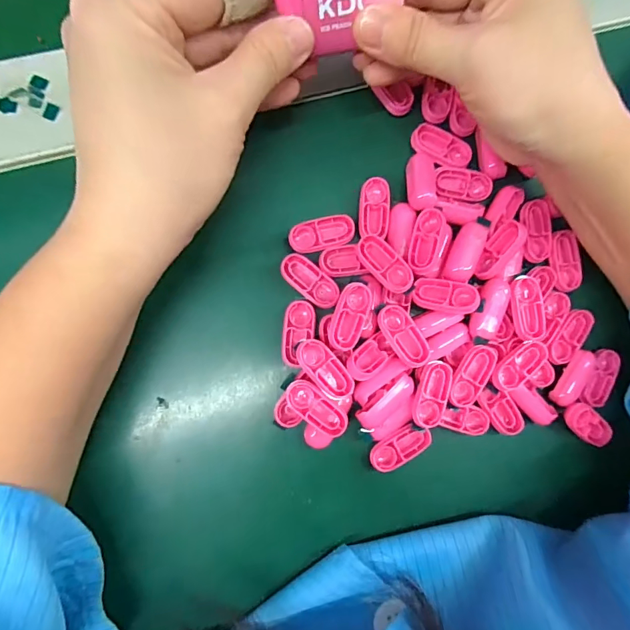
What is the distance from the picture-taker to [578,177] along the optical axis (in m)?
0.188

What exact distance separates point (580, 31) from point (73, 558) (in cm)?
30.5

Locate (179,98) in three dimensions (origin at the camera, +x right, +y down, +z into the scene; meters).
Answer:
(-0.044, -0.072, 0.157)

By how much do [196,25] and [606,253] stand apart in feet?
0.684

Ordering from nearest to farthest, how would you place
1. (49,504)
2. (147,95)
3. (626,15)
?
(147,95) < (49,504) < (626,15)

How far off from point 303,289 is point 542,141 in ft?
0.418

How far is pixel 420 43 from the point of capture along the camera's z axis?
179mm

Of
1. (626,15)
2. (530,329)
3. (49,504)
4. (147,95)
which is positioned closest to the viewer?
(147,95)

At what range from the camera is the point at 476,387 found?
216mm

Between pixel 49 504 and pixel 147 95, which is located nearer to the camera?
pixel 147 95

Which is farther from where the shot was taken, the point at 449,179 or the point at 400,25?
the point at 449,179

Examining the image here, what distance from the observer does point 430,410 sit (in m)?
0.217

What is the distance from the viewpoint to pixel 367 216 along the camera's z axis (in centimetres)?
23.3

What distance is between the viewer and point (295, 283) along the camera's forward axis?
0.228 metres

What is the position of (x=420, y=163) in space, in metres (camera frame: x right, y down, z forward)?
(0.057, -0.079, 0.231)

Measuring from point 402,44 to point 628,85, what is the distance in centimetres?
22.1

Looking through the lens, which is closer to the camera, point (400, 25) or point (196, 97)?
point (196, 97)

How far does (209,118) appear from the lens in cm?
16.2

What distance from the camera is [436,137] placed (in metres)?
0.238

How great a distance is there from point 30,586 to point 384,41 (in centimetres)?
24.6

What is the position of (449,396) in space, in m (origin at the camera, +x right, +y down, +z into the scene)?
(0.070, 0.042, 0.216)

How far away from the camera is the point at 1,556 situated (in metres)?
0.157
